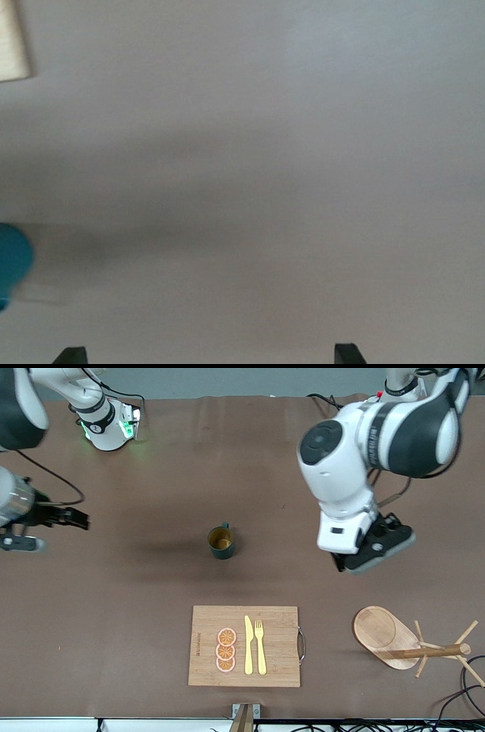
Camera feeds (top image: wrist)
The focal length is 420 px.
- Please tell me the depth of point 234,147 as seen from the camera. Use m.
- 0.450 m
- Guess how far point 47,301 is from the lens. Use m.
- 0.509 m
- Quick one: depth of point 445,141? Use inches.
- 17.1 in
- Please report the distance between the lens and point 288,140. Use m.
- 0.444 m
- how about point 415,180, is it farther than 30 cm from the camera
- yes
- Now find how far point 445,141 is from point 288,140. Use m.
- 0.162 m
